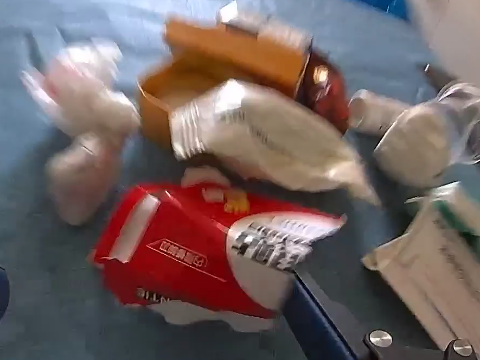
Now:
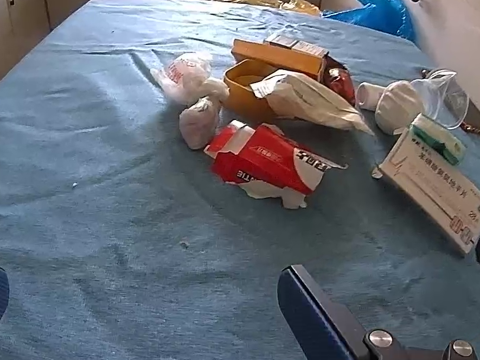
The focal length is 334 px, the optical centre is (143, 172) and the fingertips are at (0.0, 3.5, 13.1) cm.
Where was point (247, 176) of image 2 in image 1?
[153, 295]
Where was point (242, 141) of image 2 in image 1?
[137, 234]
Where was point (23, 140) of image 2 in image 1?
out of view
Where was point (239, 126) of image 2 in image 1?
[141, 197]
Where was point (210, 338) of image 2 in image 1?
out of view
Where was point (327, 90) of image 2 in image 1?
[309, 120]
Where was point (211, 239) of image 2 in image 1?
out of view
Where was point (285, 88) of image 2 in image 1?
[235, 133]
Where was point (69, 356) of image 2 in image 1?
out of view
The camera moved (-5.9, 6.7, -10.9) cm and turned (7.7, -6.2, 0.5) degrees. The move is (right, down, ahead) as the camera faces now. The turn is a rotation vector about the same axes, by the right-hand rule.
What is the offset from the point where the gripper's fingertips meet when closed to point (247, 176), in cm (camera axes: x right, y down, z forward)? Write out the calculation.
In image 1: (153, 295)
Lens distortion: small
Without the rotation = (153, 295) rotated by (-7.7, 6.2, -0.5) degrees = (193, 350)
Parallax in y = 350 − 176 = 174 px
Pixels from centre = 350 − 172 = 178 px
Depth = (focal length × move down − pixels from centre × move ahead) ÷ parallax = (334 × 6.7 − 178 × (-10.9)) ÷ 174 = (2237.8 − (-1940.2)) ÷ 174 = 4178 ÷ 174 = 24.0 cm
Right of the camera ≈ 7.7 cm
Down from the camera ≈ 0.3 cm
Offset = (right, down, depth) − fingertips = (7.7, 0.3, 24.0) − (0.0, 3.5, 13.1) = (7.7, -3.2, 10.9) cm
Would the fingertips close on that exact spot? no
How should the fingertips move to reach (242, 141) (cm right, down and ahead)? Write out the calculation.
In image 1: (137, 234)
Lens distortion: small
Without the rotation = (137, 234) rotated by (-7.7, 6.2, -0.5) degrees = (174, 282)
Parallax in y = 282 − 141 = 141 px
Pixels from centre = 282 − 172 = 110 px
Depth = (focal length × move down − pixels from centre × move ahead) ÷ parallax = (334 × 6.7 − 110 × (-10.9)) ÷ 141 = (2237.8 − (-1199)) ÷ 141 = 3436.8 ÷ 141 = 24.4 cm
Right of the camera ≈ 7.5 cm
Down from the camera ≈ -2.3 cm
Offset = (right, down, depth) − fingertips = (7.5, -2.3, 24.4) − (0.0, 3.5, 13.1) = (7.5, -5.8, 11.3) cm
Would the fingertips close on that exact spot? no
